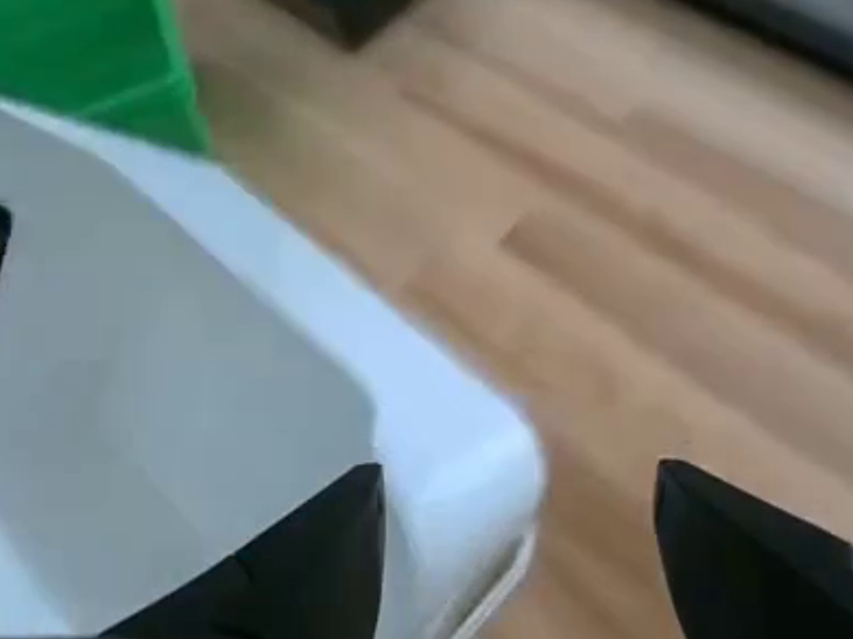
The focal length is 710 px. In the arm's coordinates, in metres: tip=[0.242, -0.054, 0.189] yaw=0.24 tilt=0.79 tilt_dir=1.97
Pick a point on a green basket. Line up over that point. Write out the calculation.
Green basket: pixel (62, 42)
Where the gripper would land: (564, 611)
Error right in the picture ≈ -0.265 m
Error up in the picture ≈ 0.303 m
Picture right, in the arm's axes = (cos(yaw), sin(yaw)) = (cos(0.24), sin(0.24)) = (0.971, 0.238)
Picture up, in the arm's axes = (-sin(yaw), cos(yaw)) = (-0.238, 0.971)
Move = error right × picture right + error up × picture up = -0.265 × (0.971, 0.238) + 0.303 × (-0.238, 0.971) = (-0.329, 0.231) m
Target = tip + move = (0.242, -0.054) + (-0.329, 0.231) = (-0.087, 0.177) m
Distance to move = √((-0.329)² + 0.231²) = 0.402 m
Already lined up (within 0.02 m)? 0.402 ≥ 0.02, so no
